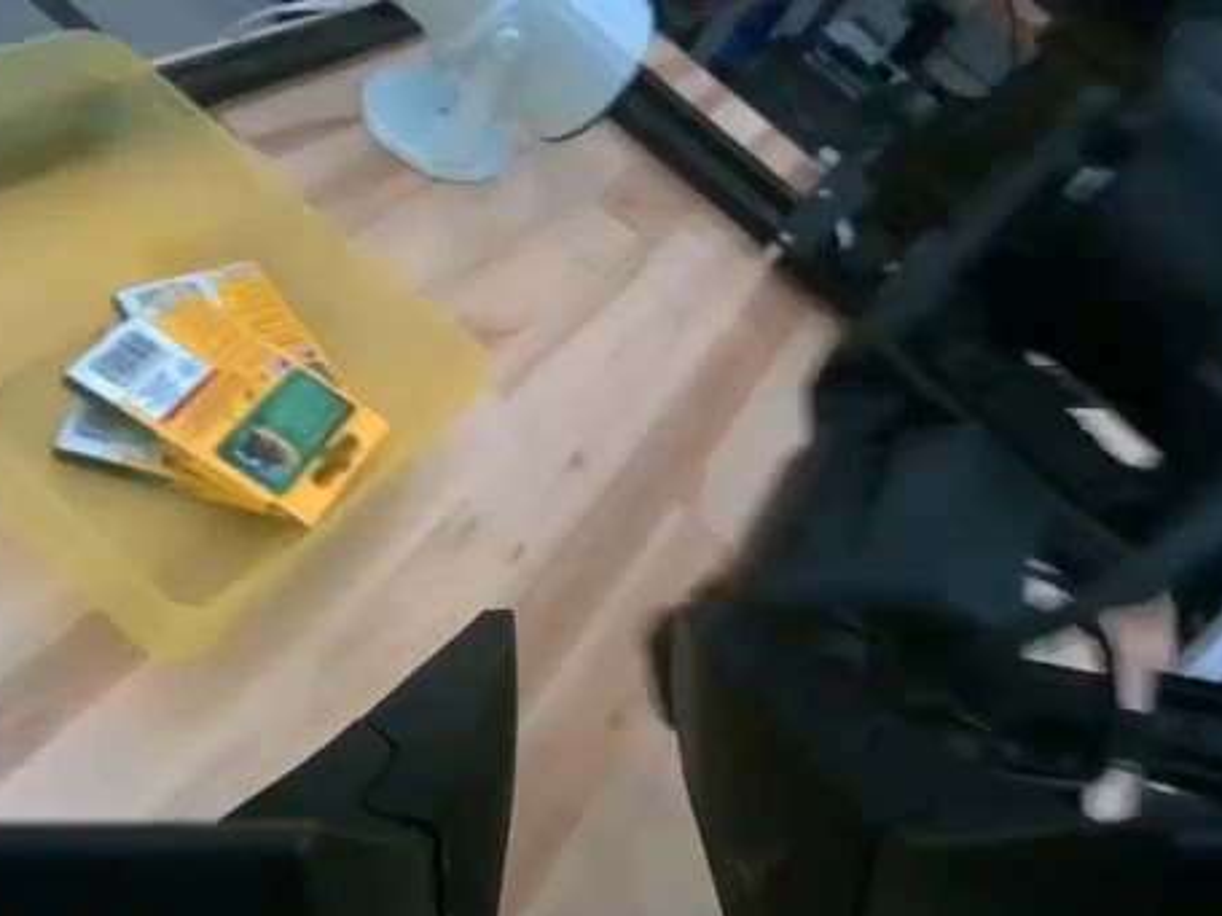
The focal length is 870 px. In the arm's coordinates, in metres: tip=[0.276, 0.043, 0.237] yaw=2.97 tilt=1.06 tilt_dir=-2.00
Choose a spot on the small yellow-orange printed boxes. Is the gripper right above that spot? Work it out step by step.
Small yellow-orange printed boxes: pixel (208, 390)
Where the gripper would land: below the image
Gap right in the image ~ -0.065 m
Gap up in the image ~ 0.208 m
Image right, in the arm's axes = (cos(yaw), sin(yaw)) = (cos(2.97), sin(2.97)) = (-0.985, 0.171)
Image up, in the arm's axes = (-sin(yaw), cos(yaw)) = (-0.171, -0.985)
Move = gap right * image right + gap up * image up = -0.065 * (-0.985, 0.171) + 0.208 * (-0.171, -0.985) = (0.028, -0.216) m
New position = tip + move = (0.276, 0.043) + (0.028, -0.216) = (0.304, -0.173) m
Length of the move = sqrt(0.028**2 + (-0.216)**2) = 0.218 m
Lined up (within 0.02 m)? 0.218 >= 0.02, so no
